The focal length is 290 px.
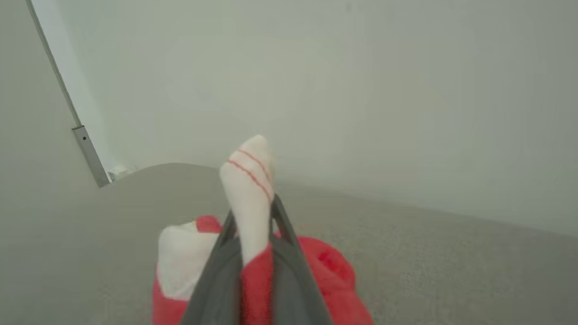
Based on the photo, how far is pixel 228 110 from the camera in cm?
64.9

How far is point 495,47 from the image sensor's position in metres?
0.371

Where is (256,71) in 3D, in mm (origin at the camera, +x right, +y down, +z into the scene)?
(-64, -178, 570)

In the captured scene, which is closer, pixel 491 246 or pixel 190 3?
pixel 491 246

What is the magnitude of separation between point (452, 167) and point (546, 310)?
0.269 meters

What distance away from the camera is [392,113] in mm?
468

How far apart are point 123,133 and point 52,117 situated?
21.2cm

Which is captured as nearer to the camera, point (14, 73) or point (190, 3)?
point (190, 3)

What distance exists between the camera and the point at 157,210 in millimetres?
392

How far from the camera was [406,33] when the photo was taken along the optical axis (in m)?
0.416

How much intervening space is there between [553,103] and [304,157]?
1.222 ft

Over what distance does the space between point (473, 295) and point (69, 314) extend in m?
0.355

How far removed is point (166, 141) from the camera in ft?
2.680

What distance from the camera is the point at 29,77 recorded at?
0.759 m

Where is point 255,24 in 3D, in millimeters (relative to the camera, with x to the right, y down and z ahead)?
(-63, -253, 534)

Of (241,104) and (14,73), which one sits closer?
(241,104)

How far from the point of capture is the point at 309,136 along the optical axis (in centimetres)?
56.4

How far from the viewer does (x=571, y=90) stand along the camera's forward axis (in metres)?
0.347

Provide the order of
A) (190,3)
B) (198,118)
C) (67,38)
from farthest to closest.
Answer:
(67,38) → (198,118) → (190,3)

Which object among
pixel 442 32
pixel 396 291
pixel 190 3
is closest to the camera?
pixel 396 291

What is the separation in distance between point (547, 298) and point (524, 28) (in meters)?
0.300

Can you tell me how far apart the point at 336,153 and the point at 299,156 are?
0.269ft

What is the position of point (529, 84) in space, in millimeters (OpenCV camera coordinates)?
(293, -95, 367)
